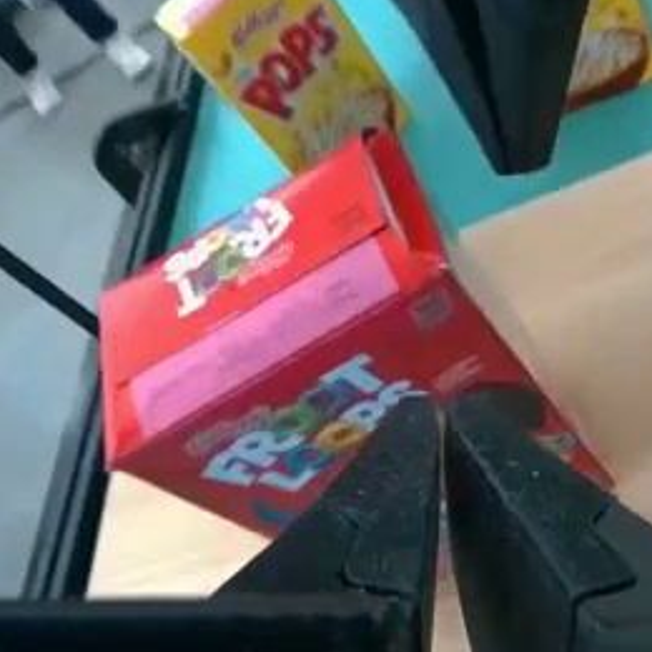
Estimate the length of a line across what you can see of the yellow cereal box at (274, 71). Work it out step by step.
Actual size: about 6.8 cm
Opposite edges: (236, 105), (342, 13)
Size in the image = sqrt((342 - 236)^2 + (105 - 13)^2) = 140 px
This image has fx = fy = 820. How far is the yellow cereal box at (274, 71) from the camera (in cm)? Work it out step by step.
Distance from the camera = focal length * actual size / size in the image = 820 * 6.8 / 140 = 39.8 cm
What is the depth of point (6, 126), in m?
3.218
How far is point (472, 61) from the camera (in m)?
0.188
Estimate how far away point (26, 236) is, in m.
2.590
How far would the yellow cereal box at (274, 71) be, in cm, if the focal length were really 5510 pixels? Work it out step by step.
Distance from the camera = focal length * actual size / size in the image = 5510 * 6.8 / 140 = 267.6 cm
